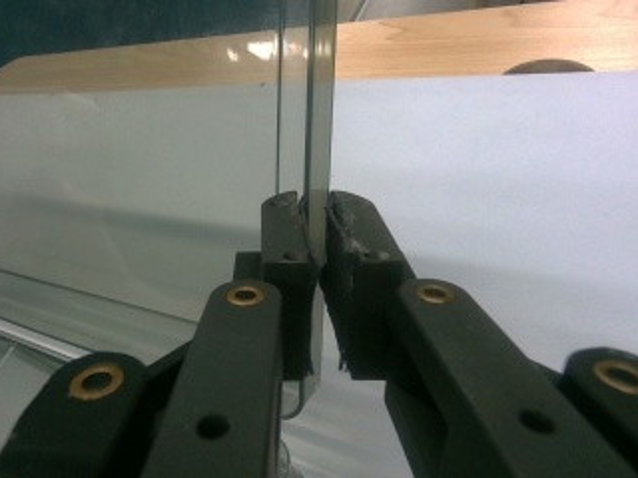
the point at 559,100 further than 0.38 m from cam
nope
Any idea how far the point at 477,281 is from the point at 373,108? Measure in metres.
0.112 m
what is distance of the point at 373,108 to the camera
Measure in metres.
0.227 m
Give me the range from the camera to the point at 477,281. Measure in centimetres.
15.6 cm
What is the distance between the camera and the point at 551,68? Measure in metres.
0.244 m
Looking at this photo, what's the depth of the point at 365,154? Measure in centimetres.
20.8 cm
